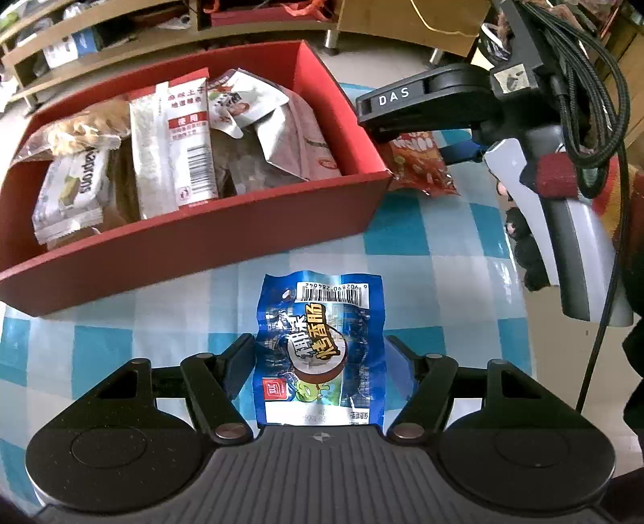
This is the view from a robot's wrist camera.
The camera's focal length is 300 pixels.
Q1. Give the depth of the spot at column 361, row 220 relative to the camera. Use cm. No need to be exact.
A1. 21 cm

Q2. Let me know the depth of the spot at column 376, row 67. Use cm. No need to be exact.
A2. 81 cm

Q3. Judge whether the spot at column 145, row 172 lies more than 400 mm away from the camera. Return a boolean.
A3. false

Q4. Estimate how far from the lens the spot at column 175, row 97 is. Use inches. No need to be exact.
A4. 6 in

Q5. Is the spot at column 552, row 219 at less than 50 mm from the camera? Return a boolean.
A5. false

